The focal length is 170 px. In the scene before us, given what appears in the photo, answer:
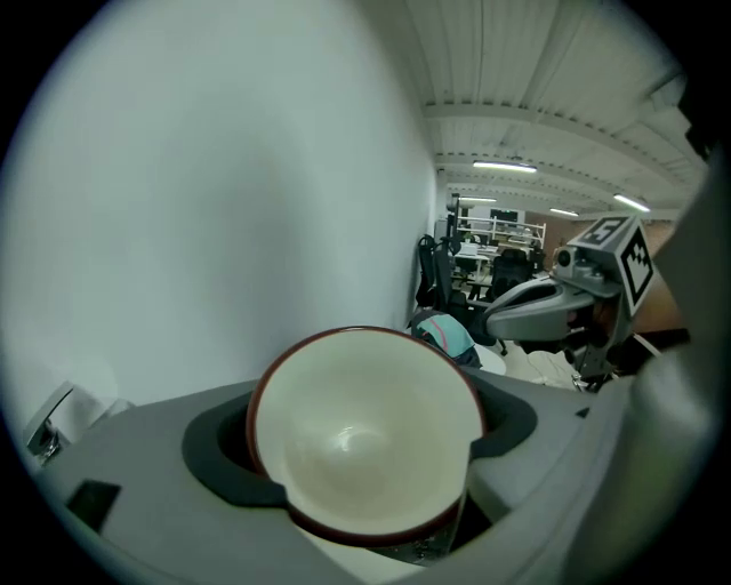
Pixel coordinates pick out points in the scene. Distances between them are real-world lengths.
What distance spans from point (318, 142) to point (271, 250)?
0.989 feet

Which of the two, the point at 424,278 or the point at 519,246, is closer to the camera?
the point at 424,278

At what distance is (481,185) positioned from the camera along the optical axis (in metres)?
3.982

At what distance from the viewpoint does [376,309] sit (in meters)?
0.906

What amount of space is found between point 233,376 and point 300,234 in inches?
12.50

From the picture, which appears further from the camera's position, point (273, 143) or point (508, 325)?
point (273, 143)

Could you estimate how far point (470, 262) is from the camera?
3.522 metres

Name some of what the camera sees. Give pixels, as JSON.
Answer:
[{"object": "cup", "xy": [363, 425]}]

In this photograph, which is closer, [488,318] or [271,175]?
[488,318]

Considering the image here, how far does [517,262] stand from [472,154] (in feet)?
8.714

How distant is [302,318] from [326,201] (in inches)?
12.11

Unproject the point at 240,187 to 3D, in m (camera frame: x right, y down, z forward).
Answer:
(-0.208, -0.166, 0.217)

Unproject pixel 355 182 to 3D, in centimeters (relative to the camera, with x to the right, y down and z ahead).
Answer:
(-4.5, -37.2, 53.7)

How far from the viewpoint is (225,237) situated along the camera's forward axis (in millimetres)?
216

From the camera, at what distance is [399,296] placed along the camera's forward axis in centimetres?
134.9

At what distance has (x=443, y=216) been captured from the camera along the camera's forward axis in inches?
175.11

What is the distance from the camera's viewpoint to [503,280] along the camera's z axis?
1.774m

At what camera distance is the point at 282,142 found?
259 mm
